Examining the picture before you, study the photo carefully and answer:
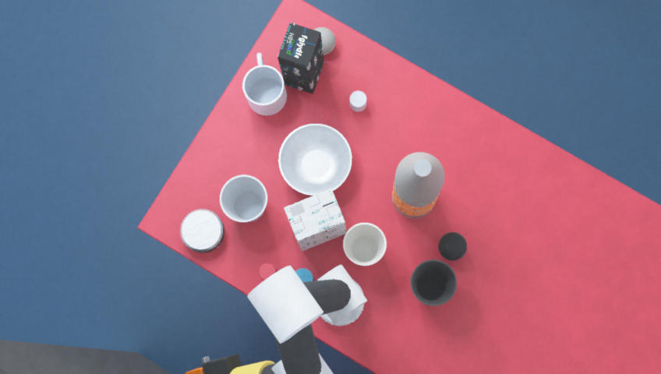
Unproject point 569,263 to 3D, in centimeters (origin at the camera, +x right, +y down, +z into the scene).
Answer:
(47.2, 15.2, 211.3)

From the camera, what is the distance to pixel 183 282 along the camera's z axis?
291.7cm

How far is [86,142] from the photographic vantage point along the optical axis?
2992 mm

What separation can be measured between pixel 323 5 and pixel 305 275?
46.39 inches

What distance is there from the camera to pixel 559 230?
2125 mm

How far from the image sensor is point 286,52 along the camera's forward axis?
199.6 centimetres

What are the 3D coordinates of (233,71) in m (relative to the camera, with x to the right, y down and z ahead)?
(-0.274, -0.326, 3.016)

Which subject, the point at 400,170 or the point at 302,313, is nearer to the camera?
the point at 302,313

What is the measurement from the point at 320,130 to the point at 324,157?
58mm

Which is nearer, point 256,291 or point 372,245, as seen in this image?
point 256,291

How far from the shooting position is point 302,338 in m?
1.51

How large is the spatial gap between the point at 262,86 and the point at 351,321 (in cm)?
51.3

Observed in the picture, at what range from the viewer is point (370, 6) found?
303.8cm

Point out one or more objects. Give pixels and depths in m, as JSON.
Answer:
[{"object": "bowl", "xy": [315, 159], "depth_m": 2.159}, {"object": "bottle", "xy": [417, 185], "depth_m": 1.875}]

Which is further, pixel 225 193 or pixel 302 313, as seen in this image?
pixel 225 193

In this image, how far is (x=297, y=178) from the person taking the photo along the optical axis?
2.14 metres

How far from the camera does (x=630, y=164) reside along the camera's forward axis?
2939mm

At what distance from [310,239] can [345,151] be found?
0.22 metres
